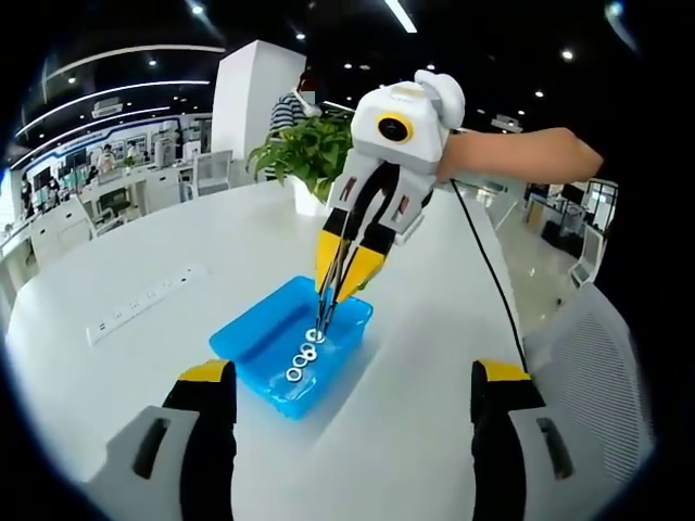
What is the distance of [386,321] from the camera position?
33.8 cm

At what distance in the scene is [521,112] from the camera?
3.239 meters

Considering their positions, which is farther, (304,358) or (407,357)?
(407,357)

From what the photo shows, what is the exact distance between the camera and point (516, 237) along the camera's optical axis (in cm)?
345.1

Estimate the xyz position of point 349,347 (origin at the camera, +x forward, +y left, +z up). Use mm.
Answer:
(254, 3, -101)

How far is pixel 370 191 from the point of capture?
20.1 cm

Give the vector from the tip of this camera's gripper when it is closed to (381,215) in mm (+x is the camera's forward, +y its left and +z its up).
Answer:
(63, -20, 95)

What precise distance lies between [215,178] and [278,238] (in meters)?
2.174

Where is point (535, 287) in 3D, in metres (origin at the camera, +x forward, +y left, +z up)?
(1.994, -2.099, -0.294)

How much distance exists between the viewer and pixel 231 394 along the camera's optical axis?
2.99 inches

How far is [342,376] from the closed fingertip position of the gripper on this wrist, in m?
0.152

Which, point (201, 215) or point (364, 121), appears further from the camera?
point (201, 215)

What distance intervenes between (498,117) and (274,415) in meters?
6.259

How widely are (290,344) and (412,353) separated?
0.161 meters

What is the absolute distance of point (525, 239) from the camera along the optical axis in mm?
3458

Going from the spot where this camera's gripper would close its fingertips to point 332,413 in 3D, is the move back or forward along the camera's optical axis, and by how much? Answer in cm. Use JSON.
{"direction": "forward", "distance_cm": 8.6}

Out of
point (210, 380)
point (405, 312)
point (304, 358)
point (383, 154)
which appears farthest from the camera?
point (405, 312)

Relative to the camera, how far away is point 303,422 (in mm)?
186

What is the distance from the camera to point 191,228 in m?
0.551

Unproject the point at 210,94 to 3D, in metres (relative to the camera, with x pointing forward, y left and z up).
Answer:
(3.309, 3.124, 3.665)

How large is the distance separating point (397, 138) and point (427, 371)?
0.865 ft

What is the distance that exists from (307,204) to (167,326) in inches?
21.40

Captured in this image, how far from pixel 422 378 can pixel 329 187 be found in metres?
0.514

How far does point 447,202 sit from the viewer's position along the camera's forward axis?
47.93 inches

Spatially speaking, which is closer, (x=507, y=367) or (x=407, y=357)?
(x=507, y=367)

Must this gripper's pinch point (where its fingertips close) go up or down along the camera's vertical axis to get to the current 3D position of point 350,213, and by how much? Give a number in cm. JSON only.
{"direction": "up", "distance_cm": 9.7}

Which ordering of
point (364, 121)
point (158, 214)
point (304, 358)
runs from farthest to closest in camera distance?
point (158, 214) → point (304, 358) → point (364, 121)
